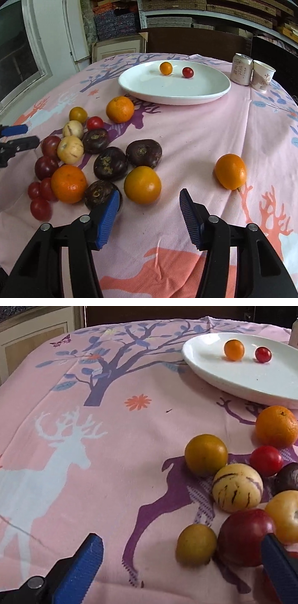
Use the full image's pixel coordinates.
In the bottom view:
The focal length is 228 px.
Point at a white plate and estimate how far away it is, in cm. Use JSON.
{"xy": [262, 391], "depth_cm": 23.1}
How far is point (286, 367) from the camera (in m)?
0.356
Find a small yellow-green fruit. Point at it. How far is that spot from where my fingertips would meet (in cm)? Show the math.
Where the fingertips would meet: pixel (181, 536), depth ≈ 13.1 cm
Small yellow-green fruit: pixel (196, 544), depth ≈ 14.3 cm
Ahead = object depth - fingertip depth = 14.3 - 13.1 = 1.2 cm
Right of the fingertips ≈ 1.0 cm
Down from the fingertips ≈ 0.9 cm
Distance = √(ahead² + right² + down²) = √(1.2² + 1.0² + 0.9²) = 1.8 cm
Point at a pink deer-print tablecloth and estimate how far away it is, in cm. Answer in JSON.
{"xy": [73, 492], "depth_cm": 18.7}
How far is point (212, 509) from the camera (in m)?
0.184
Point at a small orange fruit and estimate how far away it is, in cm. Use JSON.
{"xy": [234, 349], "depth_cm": 33.1}
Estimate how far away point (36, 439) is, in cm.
22.5
